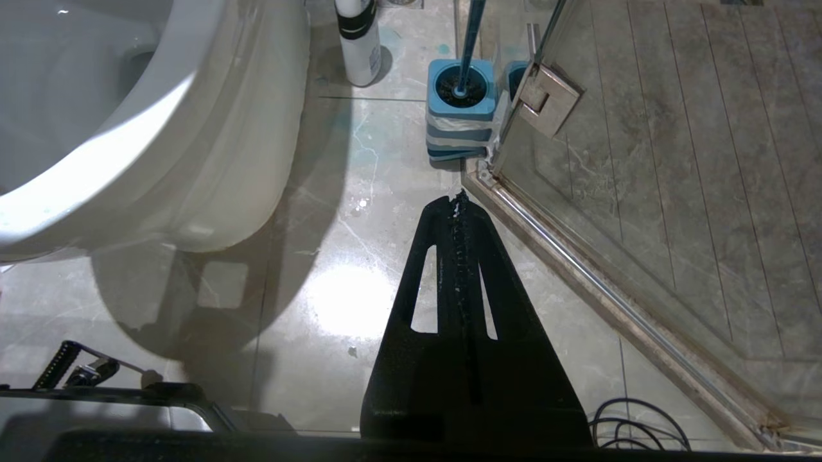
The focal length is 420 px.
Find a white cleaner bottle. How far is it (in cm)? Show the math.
Pixel: (358, 42)
Edges: (341, 44), (379, 40)
Apparent size = √((379 − 341)² + (44 − 40)²) = 38 px
Actual size ≈ 6.9 cm
Distance from the camera = focal length × actual size / apparent size = 420 × 6.9 / 38 = 76.3 cm
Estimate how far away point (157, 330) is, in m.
0.652
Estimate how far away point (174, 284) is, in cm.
67.5
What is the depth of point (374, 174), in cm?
74.8
